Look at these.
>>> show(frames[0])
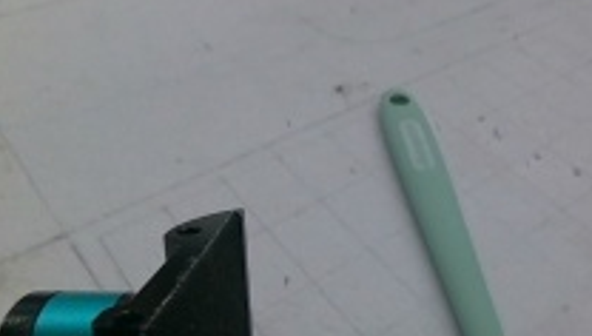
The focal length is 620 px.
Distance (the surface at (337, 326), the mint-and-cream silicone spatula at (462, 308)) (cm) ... 3.4
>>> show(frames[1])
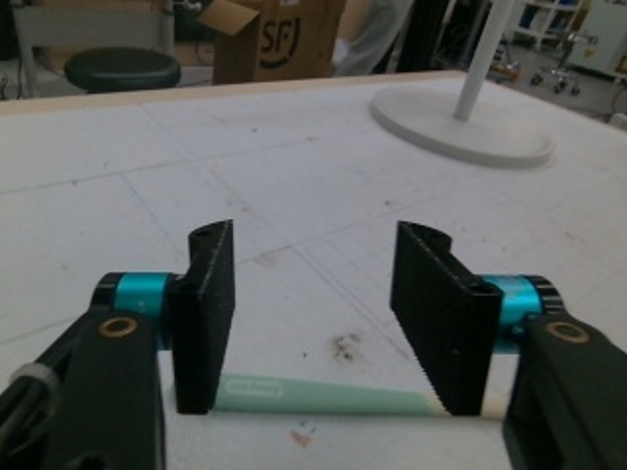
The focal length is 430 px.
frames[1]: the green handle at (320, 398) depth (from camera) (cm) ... 18.6
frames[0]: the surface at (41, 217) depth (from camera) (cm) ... 18.7
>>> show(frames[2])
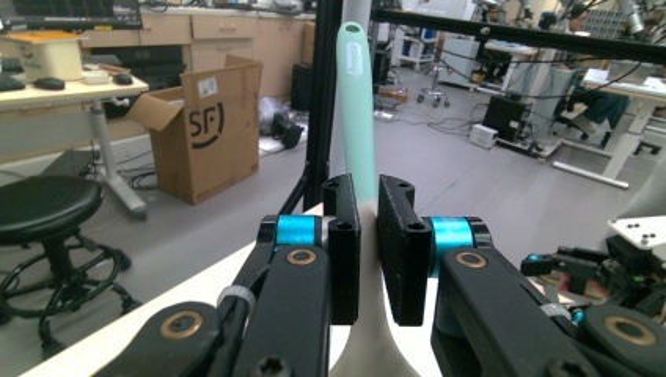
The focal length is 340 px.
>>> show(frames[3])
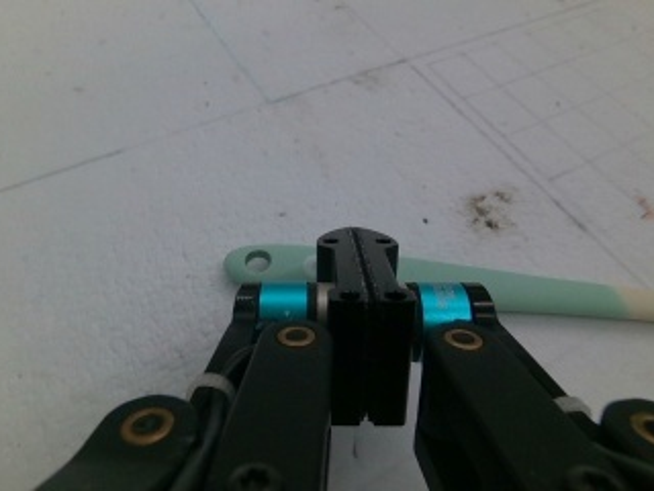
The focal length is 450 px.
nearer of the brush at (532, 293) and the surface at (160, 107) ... brush at (532, 293)
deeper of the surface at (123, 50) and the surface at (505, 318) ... surface at (123, 50)
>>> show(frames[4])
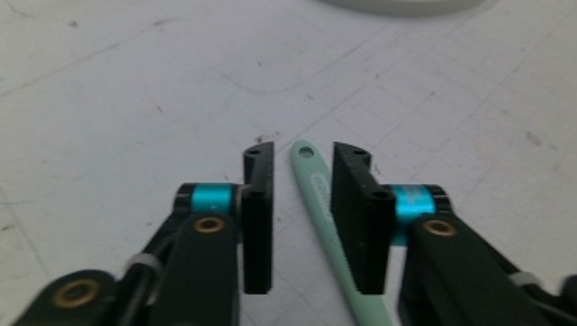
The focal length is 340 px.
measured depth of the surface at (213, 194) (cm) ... 8.3
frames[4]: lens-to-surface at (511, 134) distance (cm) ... 19.0
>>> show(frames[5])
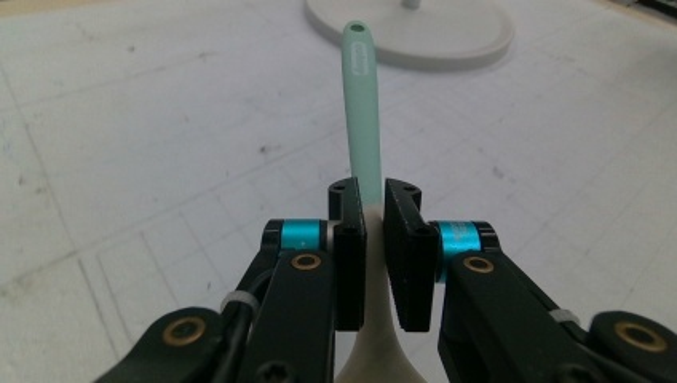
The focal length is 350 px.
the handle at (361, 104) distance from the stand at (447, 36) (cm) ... 22.1
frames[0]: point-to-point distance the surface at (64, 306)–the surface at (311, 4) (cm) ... 21.8
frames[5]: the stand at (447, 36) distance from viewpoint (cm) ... 31.1
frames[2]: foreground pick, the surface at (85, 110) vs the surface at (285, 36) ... surface at (85, 110)
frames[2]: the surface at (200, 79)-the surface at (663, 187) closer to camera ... surface at (663, 187)
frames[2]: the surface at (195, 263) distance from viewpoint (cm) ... 140.2
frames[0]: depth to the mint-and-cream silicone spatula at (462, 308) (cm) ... 15.8
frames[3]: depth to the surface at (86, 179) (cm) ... 14.0
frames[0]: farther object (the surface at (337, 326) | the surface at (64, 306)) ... surface at (337, 326)
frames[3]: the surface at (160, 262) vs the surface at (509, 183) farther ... surface at (509, 183)
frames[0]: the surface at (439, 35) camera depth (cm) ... 26.0
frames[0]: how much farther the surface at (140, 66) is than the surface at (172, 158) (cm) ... 3.8
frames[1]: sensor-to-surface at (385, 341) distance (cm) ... 22.2
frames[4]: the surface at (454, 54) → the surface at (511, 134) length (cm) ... 6.8
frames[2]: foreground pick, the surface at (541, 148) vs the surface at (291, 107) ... surface at (541, 148)
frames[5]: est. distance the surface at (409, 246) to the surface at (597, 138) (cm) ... 25.2
